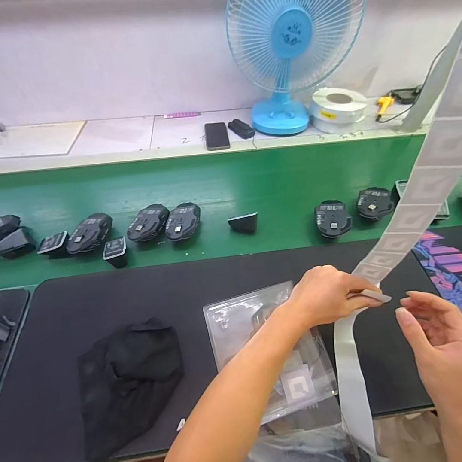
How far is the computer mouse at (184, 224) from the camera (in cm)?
56.7
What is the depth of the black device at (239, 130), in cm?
82.8
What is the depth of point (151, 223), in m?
0.539
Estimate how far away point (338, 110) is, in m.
0.772
